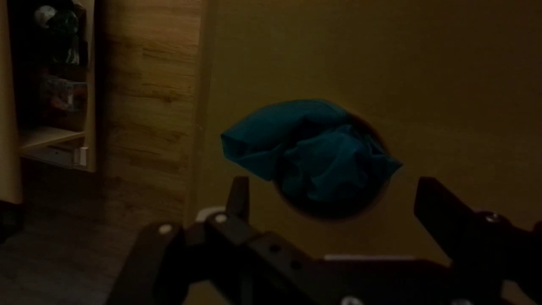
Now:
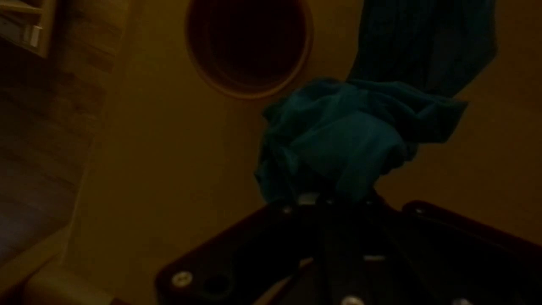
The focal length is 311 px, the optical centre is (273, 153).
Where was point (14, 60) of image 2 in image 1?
[66, 179]
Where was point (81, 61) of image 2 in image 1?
[123, 165]
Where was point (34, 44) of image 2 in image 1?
[84, 163]
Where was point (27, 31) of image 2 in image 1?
[76, 154]
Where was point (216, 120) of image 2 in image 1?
[289, 221]
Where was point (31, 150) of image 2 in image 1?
[95, 255]
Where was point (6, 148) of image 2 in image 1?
[72, 260]
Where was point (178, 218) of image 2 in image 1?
out of view
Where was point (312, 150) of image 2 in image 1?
moved
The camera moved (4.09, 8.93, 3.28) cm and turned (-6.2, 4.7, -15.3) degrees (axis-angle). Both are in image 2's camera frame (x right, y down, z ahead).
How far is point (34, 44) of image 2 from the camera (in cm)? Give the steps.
In image 1: (84, 163)
Lens distortion: small
Corrected for the turn = (84, 163) rotated by (6.2, -4.7, 15.3) degrees = (54, 72)
Parallax in y = 72 - 44 = 28 px
Pixels from centre = 72 - 153 = -81 px
Depth = (focal length · move down - pixels from centre · move ahead) / parallax = (311 · 8.93 - (-81) · 3.28) / 28 = (2777.23 - (-265.68)) / 28 = 3042.91 / 28 = 108.7 cm
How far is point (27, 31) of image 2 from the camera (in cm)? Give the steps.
In image 1: (76, 154)
Lens distortion: small
Corrected for the turn = (76, 154) rotated by (6.2, -4.7, 15.3) degrees = (47, 60)
Parallax in y = 60 - 31 = 29 px
Pixels from centre = 60 - 153 = -93 px
Depth = (focal length · move down - pixels from centre · move ahead) / parallax = (311 · 8.93 - (-93) · 3.28) / 29 = (2777.23 - (-305.04)) / 29 = 3082.27 / 29 = 106.3 cm
